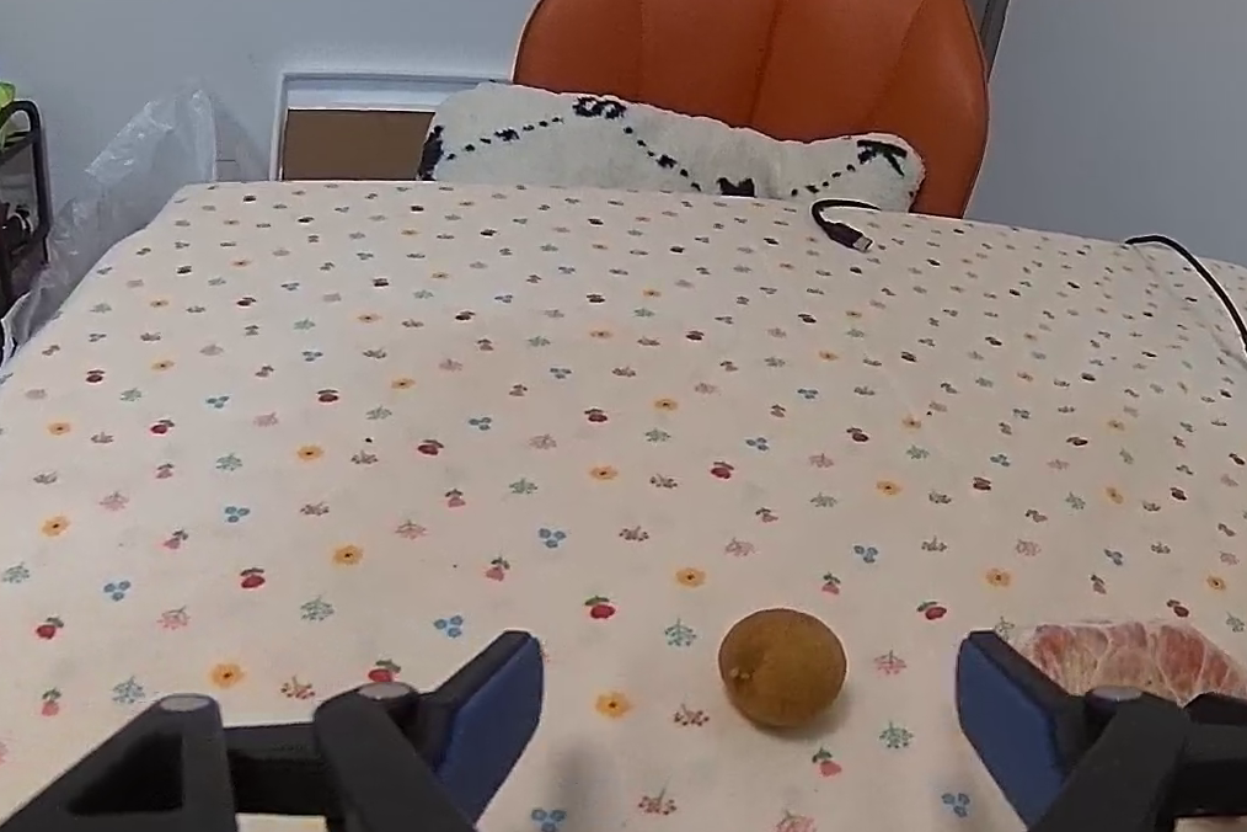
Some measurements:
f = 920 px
- 70 millimeters: is the small round brown fruit wider than that?
= nope
- which one closer to camera, the small round brown fruit or the orange chair?
= small round brown fruit
- For this image, determine the depth of the white cushion. I need it in mm. Number only.
= 834
- What's the z-distance of the pomelo segment from the camera? I need it in mm. Number only.
= 218
